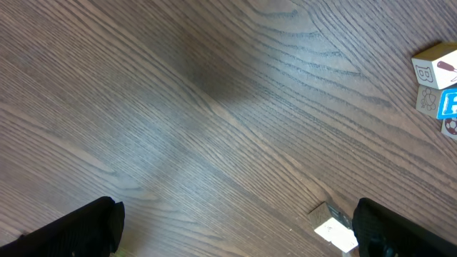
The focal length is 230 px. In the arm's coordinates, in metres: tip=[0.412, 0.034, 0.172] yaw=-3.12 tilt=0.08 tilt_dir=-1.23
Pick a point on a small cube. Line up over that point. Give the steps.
Small cube: pixel (435, 61)
Going straight down, the gripper lands at: (232, 99)
Offset right in the picture ~ 0.182 m
Offset up in the picture ~ 0.047 m
Picture right, in the arm's axes = (cos(yaw), sin(yaw)) = (cos(-3.12), sin(-3.12)) = (-1.000, -0.022)
Picture up, in the arm's axes = (-sin(yaw), cos(yaw)) = (0.022, -1.000)
Move = offset right * picture right + offset up * picture up = 0.182 * (-1.000, -0.022) + 0.047 * (0.022, -1.000) = (-0.181, -0.051) m
New position = tip + move = (0.412, 0.034) + (-0.181, -0.051) = (0.231, -0.017) m
Distance to move = sqrt((-0.181)**2 + (-0.051)**2) = 0.188 m
Already lined up (within 0.02 m)? 0.188 >= 0.02, so no
